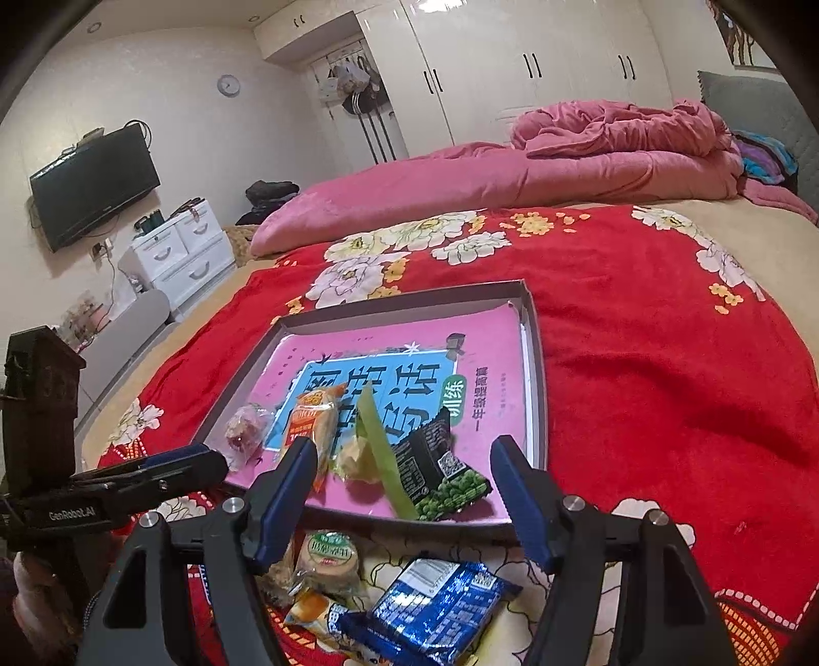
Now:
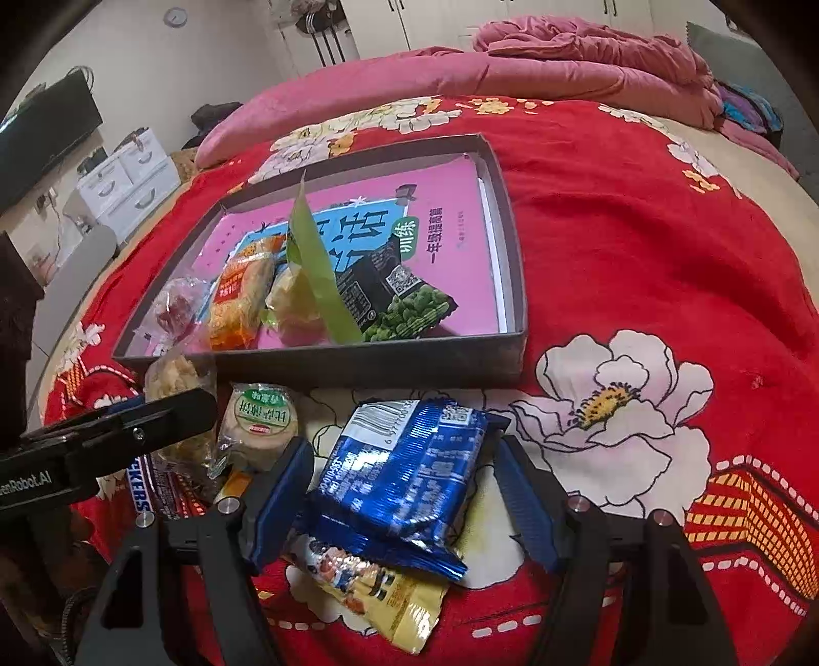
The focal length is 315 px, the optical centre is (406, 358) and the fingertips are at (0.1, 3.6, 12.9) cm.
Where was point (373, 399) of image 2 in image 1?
[423, 553]
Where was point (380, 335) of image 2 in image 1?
[430, 505]
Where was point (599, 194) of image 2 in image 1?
[628, 353]
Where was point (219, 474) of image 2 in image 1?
[296, 592]
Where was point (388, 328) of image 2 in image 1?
[438, 501]
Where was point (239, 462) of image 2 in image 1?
[312, 585]
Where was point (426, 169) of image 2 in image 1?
[474, 315]
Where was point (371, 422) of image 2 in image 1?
[421, 575]
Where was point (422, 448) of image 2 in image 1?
[454, 600]
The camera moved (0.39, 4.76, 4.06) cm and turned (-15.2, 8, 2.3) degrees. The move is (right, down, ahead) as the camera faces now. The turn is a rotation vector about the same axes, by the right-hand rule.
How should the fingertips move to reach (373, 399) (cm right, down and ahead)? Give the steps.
Match in image 1: (423, 553)
Lens distortion: too large to triangulate
Depth by eye ~ 14.1 cm
Right of the camera = (x - centre x) * depth / focal length = (373 - 406) * 14.1 / 315 = -1.5 cm
Down from the camera = (y - centre y) * depth / focal length = (399 - 358) * 14.1 / 315 = 1.8 cm
Offset = (right, down, depth) - fingertips = (-1.5, 1.8, 14.1) - (0.1, 3.6, 12.9) = (-1.6, -1.8, 1.2) cm
Is that point where the fingertips would close? no
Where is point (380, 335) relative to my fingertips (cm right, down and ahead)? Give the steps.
Match in image 1: (430, 505)
Lens distortion: too large to triangulate
Depth by eye ~ 14.1 cm
Right of the camera = (x - centre x) * depth / focal length = (380 - 406) * 14.1 / 315 = -1.2 cm
Down from the camera = (y - centre y) * depth / focal length = (335 - 358) * 14.1 / 315 = -1.0 cm
Offset = (right, down, depth) - fingertips = (-1.2, -1.0, 14.1) - (0.1, 3.6, 12.9) = (-1.3, -4.6, 1.2) cm
Is that point where the fingertips would close? no
